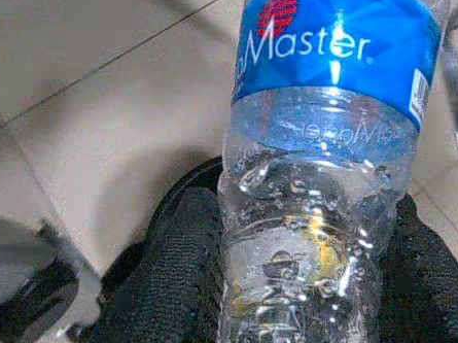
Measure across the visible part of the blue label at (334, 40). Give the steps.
Physical span: about 4.4 cm
Edge pixels: (241, 28), (435, 54)
Span in the image = sqrt((435 - 241)^2 + (54 - 28)^2) = 196 px
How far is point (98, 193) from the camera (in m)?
0.733
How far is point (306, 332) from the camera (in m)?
0.076
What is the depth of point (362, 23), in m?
0.082
